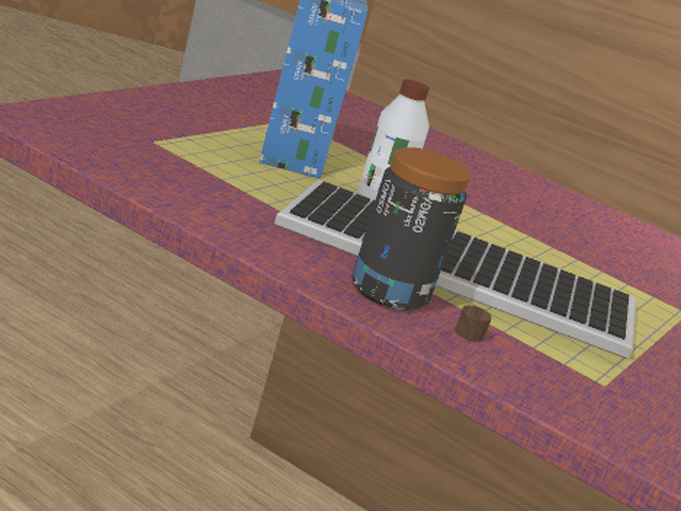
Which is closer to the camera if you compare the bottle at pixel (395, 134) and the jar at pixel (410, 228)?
The jar
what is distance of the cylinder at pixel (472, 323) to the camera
34.9 inches
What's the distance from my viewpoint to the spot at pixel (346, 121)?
54.8 inches
